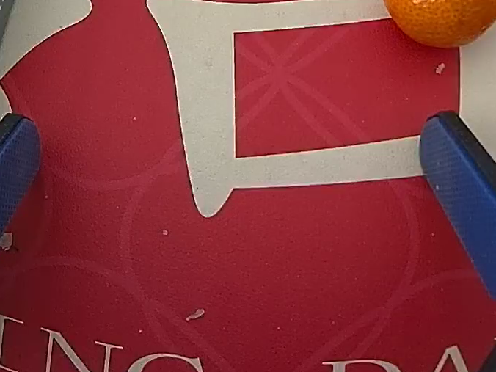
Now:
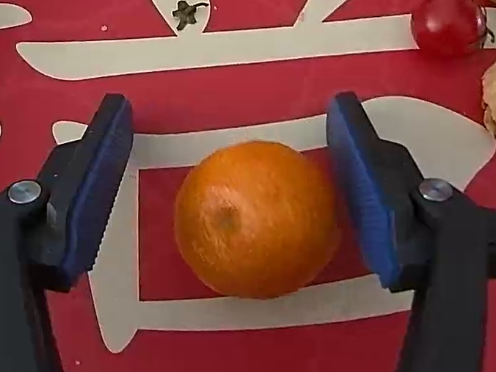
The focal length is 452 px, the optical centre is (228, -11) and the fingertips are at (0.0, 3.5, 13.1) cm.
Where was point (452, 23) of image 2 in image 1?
out of view
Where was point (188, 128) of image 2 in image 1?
out of view
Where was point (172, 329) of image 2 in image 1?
[269, 185]
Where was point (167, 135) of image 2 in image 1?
[260, 3]
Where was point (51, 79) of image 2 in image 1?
out of view
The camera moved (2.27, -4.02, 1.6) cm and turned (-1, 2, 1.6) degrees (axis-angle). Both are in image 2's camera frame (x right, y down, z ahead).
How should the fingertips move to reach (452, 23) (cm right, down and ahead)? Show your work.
In image 1: out of view, so can't triangulate
Estimated depth ≈ 12.2 cm
Right of the camera ≈ 6.6 cm
Down from the camera ≈ 1.0 cm
From the fingertips = (right, down, depth) - fingertips = (6.6, 1.0, 12.2) - (0.0, 3.5, 13.1) = (6.6, -2.5, -0.9) cm
Between the fingers? no
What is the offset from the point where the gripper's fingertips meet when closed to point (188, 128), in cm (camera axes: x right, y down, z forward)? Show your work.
In image 1: out of view, so can't triangulate
Estimated depth ≈ 12.6 cm
Right of the camera ≈ -1.2 cm
Down from the camera ≈ 4.0 cm
From the fingertips = (right, down, depth) - fingertips = (-1.2, 4.0, 12.6) - (0.0, 3.5, 13.1) = (-1.2, 0.5, -0.5) cm
Between the fingers? yes
